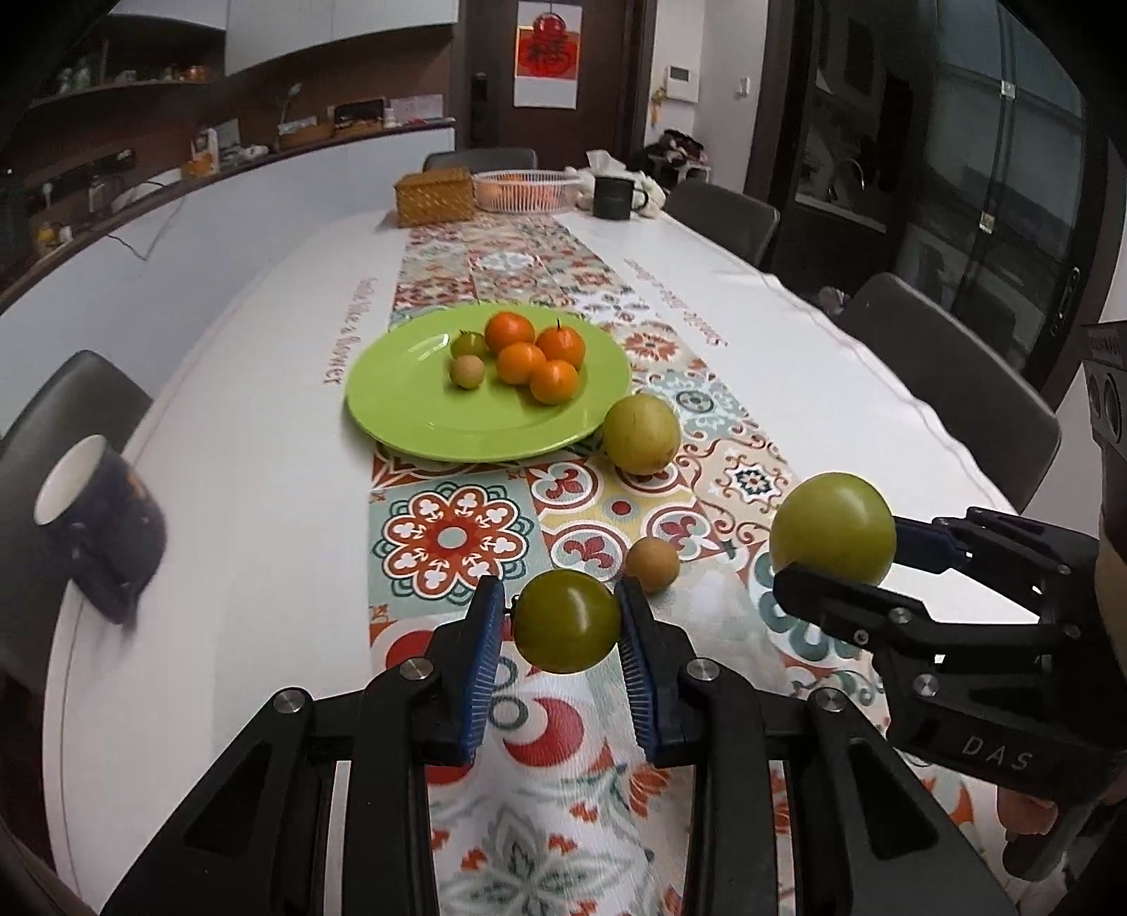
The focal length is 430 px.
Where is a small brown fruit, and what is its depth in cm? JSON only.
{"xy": [653, 563], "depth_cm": 20.3}
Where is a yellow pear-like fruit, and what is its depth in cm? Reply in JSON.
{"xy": [640, 435], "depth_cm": 24.7}
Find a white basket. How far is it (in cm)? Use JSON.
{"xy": [527, 188], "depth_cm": 74.7}
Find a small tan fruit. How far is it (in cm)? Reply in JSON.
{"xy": [465, 370], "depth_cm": 31.1}
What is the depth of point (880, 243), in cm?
173.7
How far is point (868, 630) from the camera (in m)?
0.091
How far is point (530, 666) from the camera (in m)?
0.188
